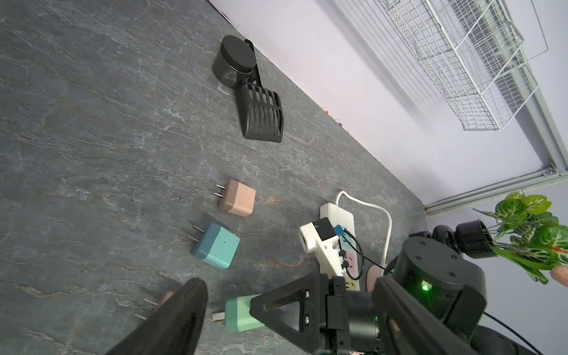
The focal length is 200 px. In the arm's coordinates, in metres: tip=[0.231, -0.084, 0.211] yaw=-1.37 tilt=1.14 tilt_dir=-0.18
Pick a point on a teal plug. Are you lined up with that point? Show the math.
Teal plug: at (216, 249)
Where the gripper would land, going straight down: (180, 296)
Gap right in the picture ≈ 0.023 m
Gap up in the picture ≈ 0.047 m
Picture right, in the arm's axes = (cos(yaw), sin(yaw)) = (cos(-1.37), sin(-1.37)) = (0.199, -0.980)
Picture up, in the arm's axes = (-sin(yaw), cos(yaw)) = (0.980, 0.199)
Move = gap right × picture right + gap up × picture up = 0.023 × (0.199, -0.980) + 0.047 × (0.980, 0.199) = (0.051, -0.013) m
New position = tip + move = (0.231, -0.084) + (0.051, -0.013) = (0.282, -0.097) m
Length of the move = √(0.051² + (-0.013)²) = 0.053 m
Lined up (within 0.02 m)? 0.053 ≥ 0.02, so no
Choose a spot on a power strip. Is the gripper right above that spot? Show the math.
Power strip: at (340, 216)
Where the gripper would land, going straight down: (180, 296)
Gap right in the picture ≈ 0.263 m
Gap up in the picture ≈ 0.135 m
Picture right, in the arm's axes = (cos(yaw), sin(yaw)) = (cos(-1.37), sin(-1.37)) = (0.199, -0.980)
Picture up, in the arm's axes = (-sin(yaw), cos(yaw)) = (0.980, 0.199)
Move = gap right × picture right + gap up × picture up = 0.263 × (0.199, -0.980) + 0.135 × (0.980, 0.199) = (0.185, -0.231) m
New position = tip + move = (0.231, -0.084) + (0.185, -0.231) = (0.416, -0.315) m
Length of the move = √(0.185² + (-0.231)²) = 0.296 m
Lined up (within 0.02 m)? 0.296 ≥ 0.02, so no
